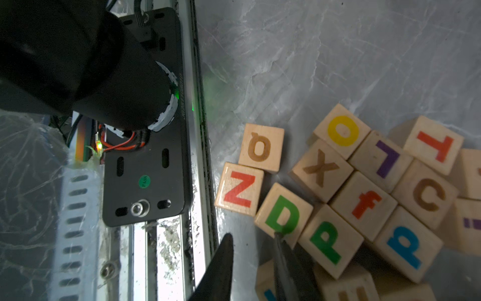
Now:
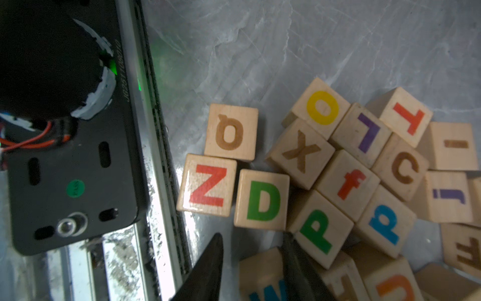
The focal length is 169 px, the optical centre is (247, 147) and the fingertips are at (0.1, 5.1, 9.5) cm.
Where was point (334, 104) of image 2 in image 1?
[354, 128]
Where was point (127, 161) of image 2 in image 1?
[180, 164]
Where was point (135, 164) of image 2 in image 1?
[185, 168]
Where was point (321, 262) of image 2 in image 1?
[330, 271]
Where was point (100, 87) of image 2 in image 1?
[168, 108]
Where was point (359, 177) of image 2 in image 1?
[375, 199]
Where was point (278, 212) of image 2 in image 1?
[295, 219]
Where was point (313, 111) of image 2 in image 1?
[333, 134]
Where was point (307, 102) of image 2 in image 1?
[328, 125]
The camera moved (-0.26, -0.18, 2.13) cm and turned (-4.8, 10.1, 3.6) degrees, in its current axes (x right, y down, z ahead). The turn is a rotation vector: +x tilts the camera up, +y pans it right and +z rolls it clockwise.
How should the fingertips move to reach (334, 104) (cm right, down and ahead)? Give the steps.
Match in image 1: (354, 128)
Lens distortion: small
Without the rotation = (354, 128) rotated by (4.8, -10.1, -3.6) degrees = (316, 110)
Disparity in x = 316 − 334 = -18 px
Pixels from centre = 316 − 247 = 69 px
Depth = (focal length × move right − pixels from centre × move ahead) / disparity = (169 × (-0.26) − 69 × 2.13) / (-18) = (-43.94 − 146.97) / (-18) = -190.91 / (-18) = 10.6 cm
Right of the camera ≈ 5.5 cm
Down from the camera ≈ -2.5 cm
Offset = (right, down, depth) − fingertips = (5.5, -2.5, 10.6) − (0.1, 5.1, 9.5) = (5.4, -7.6, 1.1) cm
Would the fingertips close on that exact spot? no
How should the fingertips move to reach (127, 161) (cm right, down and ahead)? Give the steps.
Match in image 1: (180, 164)
Lens distortion: small
Without the rotation = (180, 164) rotated by (4.8, -10.1, -3.6) degrees = (144, 156)
Disparity in x = 144 − 127 = 17 px
Pixels from centre = 144 − 247 = -103 px
Depth = (focal length × move right − pixels from centre × move ahead) / disparity = (169 × (-0.26) − (-103) × 2.13) / 17 = (-43.94 − (-219.39)) / 17 = 175.45 / 17 = 10.3 cm
Right of the camera = (x − centre x) × depth / focal length = (127 − 247) × 10.3 / 169 = -7.3 cm
Down from the camera = (y − centre y) × depth / focal length = (161 − 147) × 10.3 / 169 = 0.9 cm
Offset = (right, down, depth) − fingertips = (-7.3, 0.9, 10.3) − (0.1, 5.1, 9.5) = (-7.4, -4.2, 0.8) cm
Would the fingertips close on that exact spot? no
